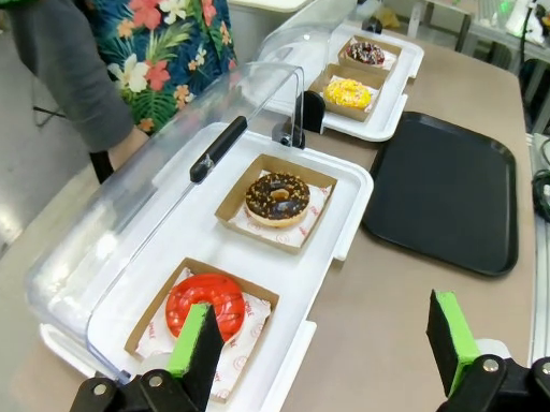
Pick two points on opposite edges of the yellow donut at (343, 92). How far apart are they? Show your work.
Physical span ~ 8.6 cm
Edge pixels: (327, 87), (370, 98)
Apparent span = sqrt((370 - 327)**2 + (98 - 87)**2) = 44 px
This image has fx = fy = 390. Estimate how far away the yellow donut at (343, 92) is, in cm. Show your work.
Depth = focal length * physical span / apparent span = 390 * 8.6 / 44 = 76.2 cm
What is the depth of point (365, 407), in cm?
39.2
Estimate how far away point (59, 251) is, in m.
0.321
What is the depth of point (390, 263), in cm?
52.6
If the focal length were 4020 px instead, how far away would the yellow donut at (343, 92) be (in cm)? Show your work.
Depth = focal length * physical span / apparent span = 4020 * 8.6 / 44 = 785.7 cm
